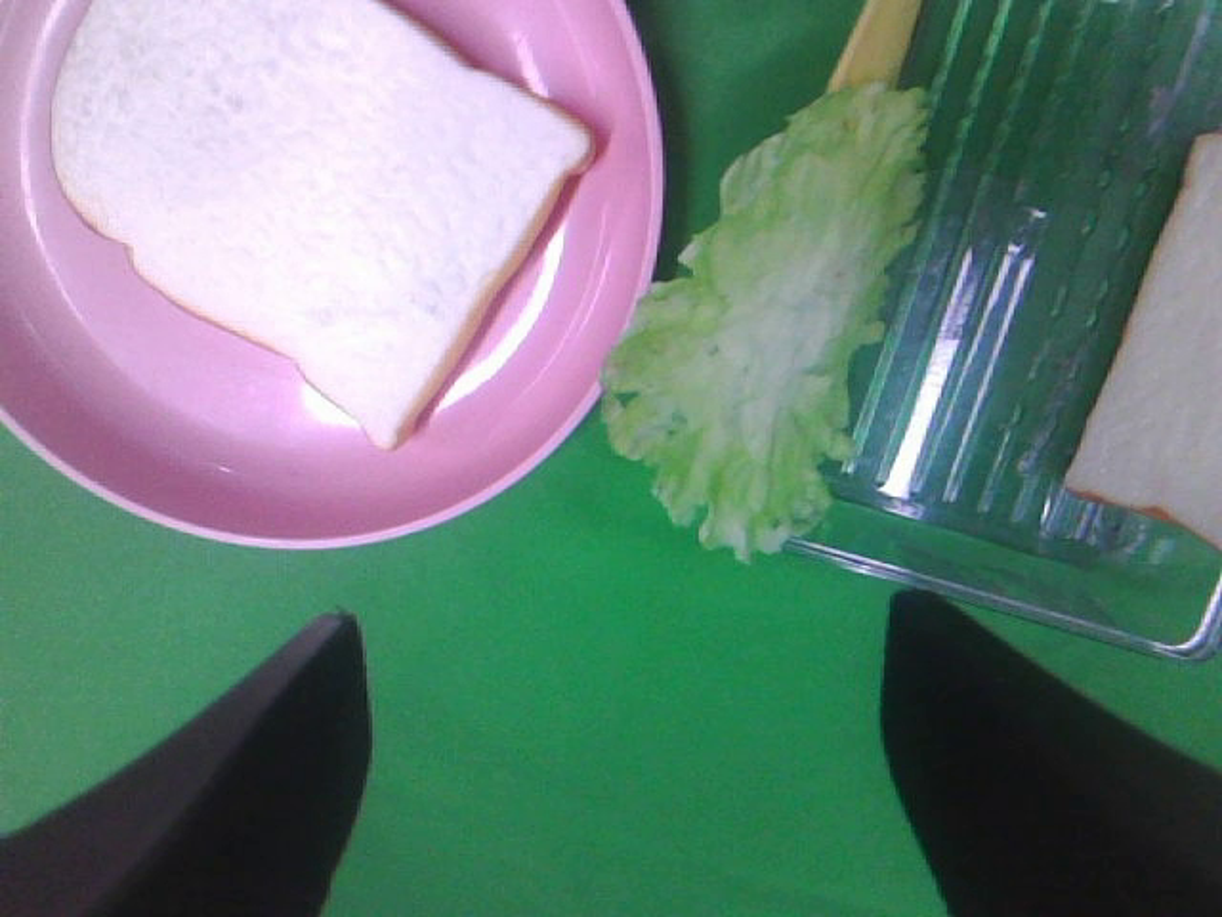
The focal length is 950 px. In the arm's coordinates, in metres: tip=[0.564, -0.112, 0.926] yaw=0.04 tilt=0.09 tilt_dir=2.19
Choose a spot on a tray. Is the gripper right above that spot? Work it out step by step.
Tray: at (1072, 104)
Spot straight below the gripper: (623, 442)
Offset right in the picture ≈ 0.126 m
Offset up in the picture ≈ 0.074 m
Picture right, in the arm's axes = (cos(yaw), sin(yaw)) = (cos(0.04), sin(0.04)) = (0.999, 0.040)
Picture up, in the arm's axes = (-sin(yaw), cos(yaw)) = (-0.040, 0.999)
Move = offset right × picture right + offset up × picture up = 0.126 × (0.999, 0.040) + 0.074 × (-0.040, 0.999) = (0.123, 0.079) m
New position = tip + move = (0.564, -0.112) + (0.123, 0.079) = (0.687, -0.033) m
Distance to move = √(0.123² + 0.079²) = 0.146 m
Lined up (within 0.02 m)? 0.146 ≥ 0.02, so no
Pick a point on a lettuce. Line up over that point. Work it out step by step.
Lettuce: at (728, 367)
Spot straight below the gripper: (623, 442)
Offset right in the picture ≈ 0.024 m
Offset up in the picture ≈ 0.013 m
Picture right, in the arm's axes = (cos(yaw), sin(yaw)) = (cos(0.04), sin(0.04)) = (0.999, 0.040)
Picture up, in the arm's axes = (-sin(yaw), cos(yaw)) = (-0.040, 0.999)
Move = offset right × picture right + offset up × picture up = 0.024 × (0.999, 0.040) + 0.013 × (-0.040, 0.999) = (0.023, 0.014) m
New position = tip + move = (0.564, -0.112) + (0.023, 0.014) = (0.587, -0.098) m
Distance to move = √(0.023² + 0.014²) = 0.027 m
Lined up to begin with (within 0.02 m)? 0.027 ≥ 0.02, so no
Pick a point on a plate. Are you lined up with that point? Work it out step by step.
Plate: at (180, 421)
Spot straight below the gripper: (623, 442)
Offset right in the picture ≈ -0.133 m
Offset up in the picture ≈ -0.019 m (measured parallel to the ground, though from here the point appears above the landing spot)
Picture right, in the arm's axes = (cos(yaw), sin(yaw)) = (cos(0.04), sin(0.04)) = (0.999, 0.040)
Picture up, in the arm's axes = (-sin(yaw), cos(yaw)) = (-0.040, 0.999)
Move = offset right × picture right + offset up × picture up = -0.133 × (0.999, 0.040) + (-0.019) × (-0.040, 0.999) = (-0.132, -0.024) m
New position = tip + move = (0.564, -0.112) + (-0.132, -0.024) = (0.432, -0.136) m
Distance to move = √((-0.132)² + (-0.024)²) = 0.134 m
Lined up (within 0.02 m)? 0.134 ≥ 0.02, so no
